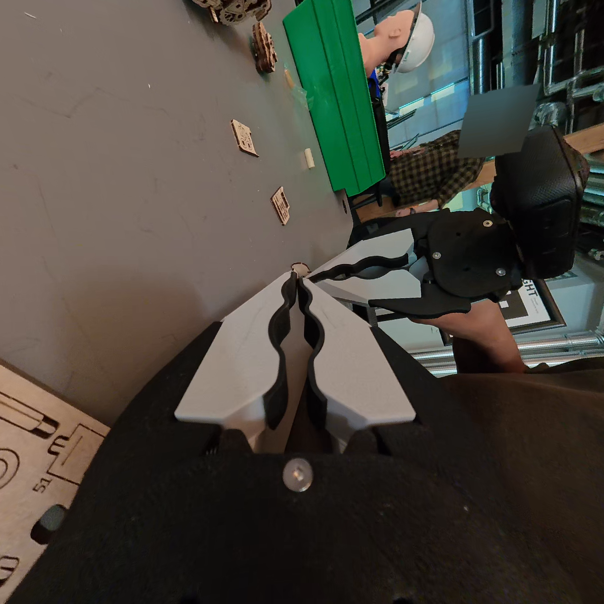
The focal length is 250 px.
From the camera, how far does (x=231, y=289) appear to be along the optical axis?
16.2 cm

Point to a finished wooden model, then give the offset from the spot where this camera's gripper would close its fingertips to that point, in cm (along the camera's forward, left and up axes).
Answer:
(235, 9), offset (3.9, 5.0, 20.7)

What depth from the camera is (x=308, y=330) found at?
0.11 meters

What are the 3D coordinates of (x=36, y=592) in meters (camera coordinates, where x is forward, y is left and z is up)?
(0.040, 0.042, -0.046)

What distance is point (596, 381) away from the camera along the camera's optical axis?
0.718 ft

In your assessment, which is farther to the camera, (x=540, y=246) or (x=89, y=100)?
(x=540, y=246)

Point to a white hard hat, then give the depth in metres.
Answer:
(418,44), 1.286 metres

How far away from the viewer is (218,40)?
0.667 feet

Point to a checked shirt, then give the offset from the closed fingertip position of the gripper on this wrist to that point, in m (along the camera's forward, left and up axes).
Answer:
(428, 170), offset (1.580, -0.864, 0.888)

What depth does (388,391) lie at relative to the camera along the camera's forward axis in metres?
0.07

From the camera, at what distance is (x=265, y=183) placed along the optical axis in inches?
9.30

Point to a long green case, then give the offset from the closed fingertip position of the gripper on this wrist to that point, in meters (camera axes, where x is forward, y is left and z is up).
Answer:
[333, 94], offset (0.273, -0.053, 0.333)

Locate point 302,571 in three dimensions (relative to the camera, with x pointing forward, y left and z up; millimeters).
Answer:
(39, 0, -42)

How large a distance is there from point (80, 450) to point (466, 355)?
1.108ft

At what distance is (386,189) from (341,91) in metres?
1.63

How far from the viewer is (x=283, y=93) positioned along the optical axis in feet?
1.10

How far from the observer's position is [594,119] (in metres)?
2.71

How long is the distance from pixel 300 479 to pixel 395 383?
0.04m

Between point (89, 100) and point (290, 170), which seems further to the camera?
point (290, 170)

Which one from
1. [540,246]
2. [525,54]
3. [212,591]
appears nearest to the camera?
[212,591]

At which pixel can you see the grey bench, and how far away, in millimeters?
(114, 196), 104 millimeters

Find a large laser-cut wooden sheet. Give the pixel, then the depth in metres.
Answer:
(29, 464), 0.067 metres

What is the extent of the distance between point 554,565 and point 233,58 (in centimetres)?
32.9
